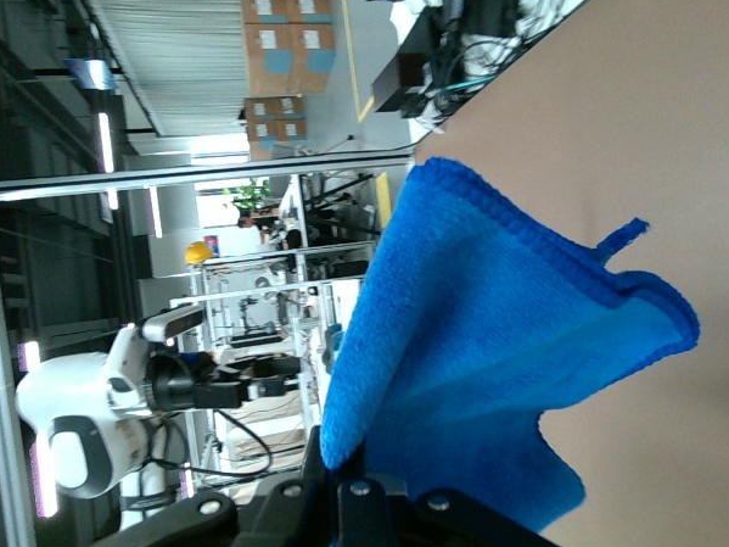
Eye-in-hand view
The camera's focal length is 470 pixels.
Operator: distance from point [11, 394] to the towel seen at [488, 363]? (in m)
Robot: about 1.423 m
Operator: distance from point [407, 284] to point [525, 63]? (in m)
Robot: about 0.808 m
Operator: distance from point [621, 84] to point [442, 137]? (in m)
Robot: about 0.546 m
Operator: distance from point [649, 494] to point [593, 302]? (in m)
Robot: about 0.668 m
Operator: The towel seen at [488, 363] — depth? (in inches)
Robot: about 5.9 in
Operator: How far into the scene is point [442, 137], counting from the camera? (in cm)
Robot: about 113.9 cm
